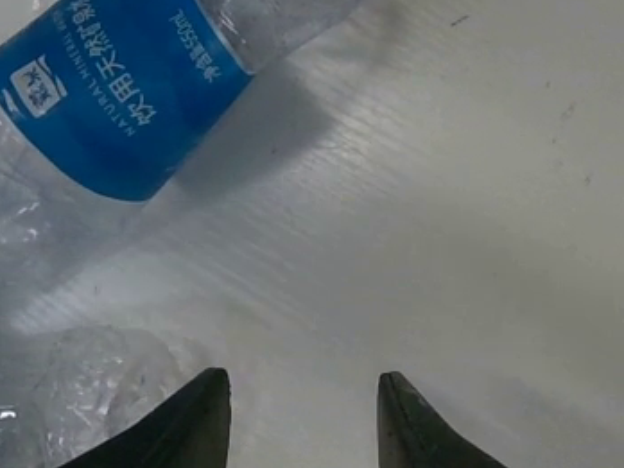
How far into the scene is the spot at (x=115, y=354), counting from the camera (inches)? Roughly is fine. 10
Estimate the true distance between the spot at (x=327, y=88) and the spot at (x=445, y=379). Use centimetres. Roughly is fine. 11
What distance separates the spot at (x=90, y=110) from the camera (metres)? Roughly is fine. 0.20
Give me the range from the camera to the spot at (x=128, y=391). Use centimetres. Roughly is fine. 26
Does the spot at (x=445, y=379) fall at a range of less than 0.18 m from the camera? no
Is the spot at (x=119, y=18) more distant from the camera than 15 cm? yes
